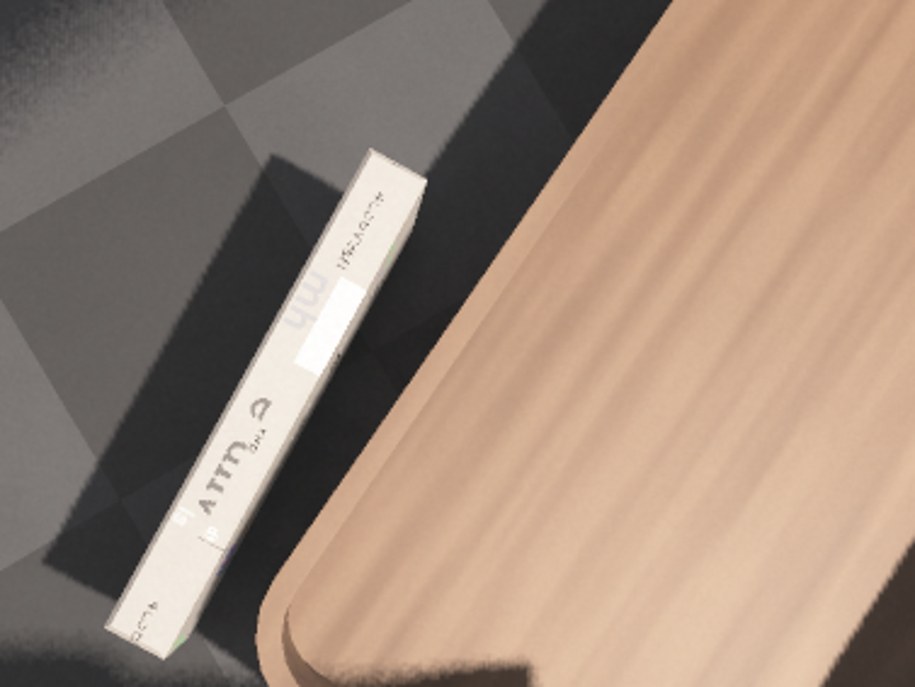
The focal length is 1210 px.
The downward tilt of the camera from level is 80 deg.
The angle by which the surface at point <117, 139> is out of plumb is 90 deg.
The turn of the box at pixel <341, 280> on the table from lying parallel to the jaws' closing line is 63 deg.
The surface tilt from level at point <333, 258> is 0 deg.
